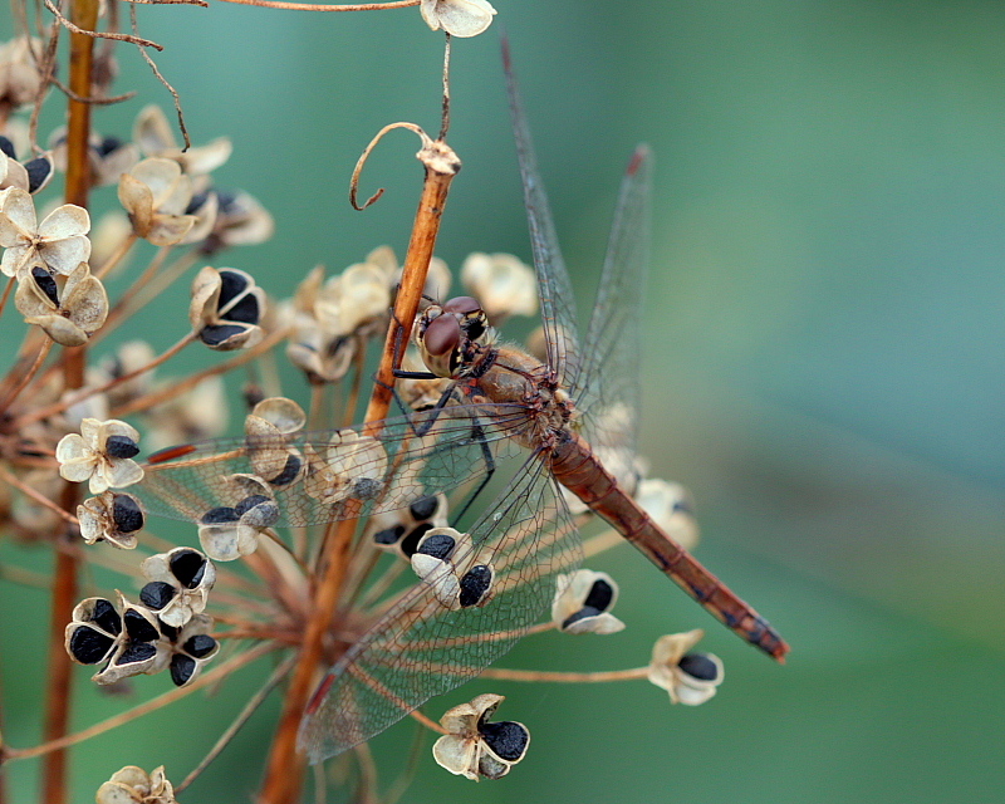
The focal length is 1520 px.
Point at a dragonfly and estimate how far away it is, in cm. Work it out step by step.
Position in the image: (457, 452)
Opposite edges: (302, 744), (648, 156)
Apparent span = sqrt((648 - 302)^2 + (744 - 156)^2) = 682 px
Actual span: about 5.4 cm
Distance = focal length * actual span / apparent span = 1520 * 5.4 / 682 = 12.0 cm
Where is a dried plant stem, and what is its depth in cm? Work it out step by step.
Position in the image: (106, 386)
Opposite edges: (18, 426), (195, 338)
Apparent span = sqrt((195 - 18)^2 + (426 - 338)^2) = 198 px
Actual span: about 1.5 cm
Distance = focal length * actual span / apparent span = 1520 * 1.5 / 198 = 11.5 cm
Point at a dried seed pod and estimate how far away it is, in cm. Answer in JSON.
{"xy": [480, 740], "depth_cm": 10.8}
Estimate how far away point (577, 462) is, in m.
0.131
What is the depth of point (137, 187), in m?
0.113
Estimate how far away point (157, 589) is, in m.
0.103
